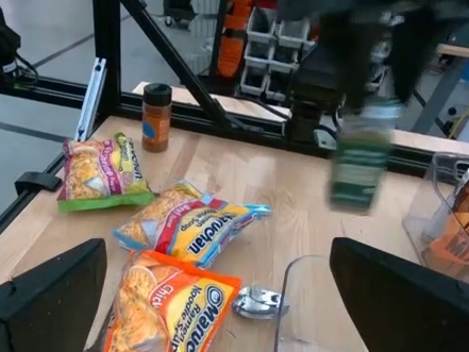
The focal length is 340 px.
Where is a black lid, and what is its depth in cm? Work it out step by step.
Location: (157, 90)
Opposite edges: (144, 94), (171, 94)
Size in the image = 171 - 144 = 27 px
Actual size: about 4.2 cm
Distance = focal length * actual size / size in the image = 340 * 4.2 / 27 = 52.9 cm
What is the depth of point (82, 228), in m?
0.43
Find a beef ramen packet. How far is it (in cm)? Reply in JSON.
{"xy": [103, 184], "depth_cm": 44.7}
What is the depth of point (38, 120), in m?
2.31
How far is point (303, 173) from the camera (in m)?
0.58
